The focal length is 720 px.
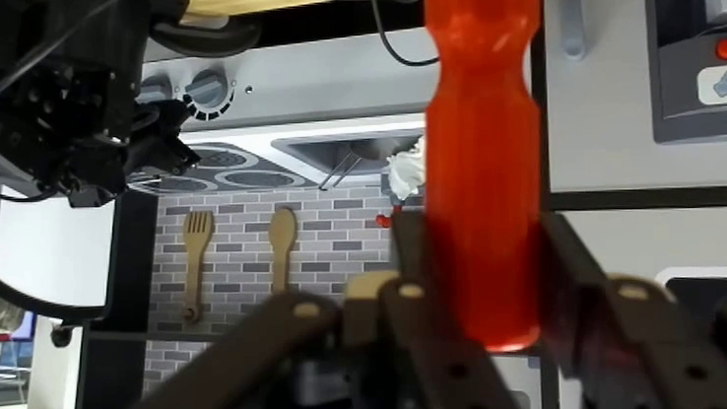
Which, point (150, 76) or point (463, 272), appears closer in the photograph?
point (463, 272)

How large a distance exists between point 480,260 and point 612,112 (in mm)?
512

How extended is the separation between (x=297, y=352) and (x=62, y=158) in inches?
17.33

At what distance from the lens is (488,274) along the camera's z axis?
0.153 metres

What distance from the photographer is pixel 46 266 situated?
139.3 cm

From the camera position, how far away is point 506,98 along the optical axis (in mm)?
156

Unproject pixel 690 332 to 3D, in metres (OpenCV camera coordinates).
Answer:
(0.049, 0.019, 0.111)

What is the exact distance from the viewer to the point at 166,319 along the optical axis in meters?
1.090

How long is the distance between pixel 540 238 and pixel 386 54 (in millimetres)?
581

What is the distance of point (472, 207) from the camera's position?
154 millimetres

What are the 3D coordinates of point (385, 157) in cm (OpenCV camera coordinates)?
(2.7, -5.7, 86.9)

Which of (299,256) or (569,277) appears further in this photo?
(299,256)

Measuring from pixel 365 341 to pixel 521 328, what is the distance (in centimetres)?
4.8

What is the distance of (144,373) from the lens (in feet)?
3.421

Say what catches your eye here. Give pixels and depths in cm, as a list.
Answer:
- screwdriver (483, 111): 15.5 cm

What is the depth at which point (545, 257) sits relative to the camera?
159 mm

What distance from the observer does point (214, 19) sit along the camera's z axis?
0.594 m

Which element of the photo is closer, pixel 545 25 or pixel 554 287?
pixel 554 287
